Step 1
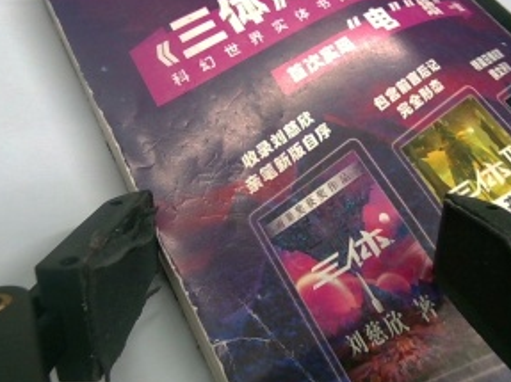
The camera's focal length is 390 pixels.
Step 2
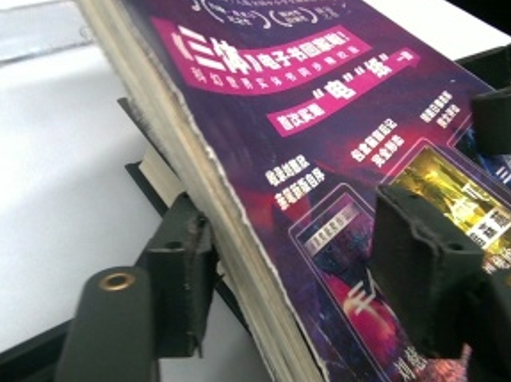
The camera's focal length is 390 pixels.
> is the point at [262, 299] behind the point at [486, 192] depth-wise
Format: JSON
{"answer": false}
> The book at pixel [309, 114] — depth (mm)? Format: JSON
{"answer_mm": 145}
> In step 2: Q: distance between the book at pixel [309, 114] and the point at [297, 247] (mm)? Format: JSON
{"answer_mm": 57}
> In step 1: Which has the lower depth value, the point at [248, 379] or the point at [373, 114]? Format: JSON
{"answer": "point at [248, 379]"}
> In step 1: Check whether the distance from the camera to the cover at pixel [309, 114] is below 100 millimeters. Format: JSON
{"answer": false}
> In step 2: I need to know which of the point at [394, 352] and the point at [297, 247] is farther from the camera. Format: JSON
{"answer": "point at [297, 247]"}
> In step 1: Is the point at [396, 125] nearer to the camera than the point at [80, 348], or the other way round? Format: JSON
{"answer": "point at [80, 348]"}
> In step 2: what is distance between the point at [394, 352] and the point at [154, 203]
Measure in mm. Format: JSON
{"answer_mm": 106}
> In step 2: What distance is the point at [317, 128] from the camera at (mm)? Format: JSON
{"answer_mm": 141}
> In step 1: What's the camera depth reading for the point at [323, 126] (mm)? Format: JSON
{"answer_mm": 116}
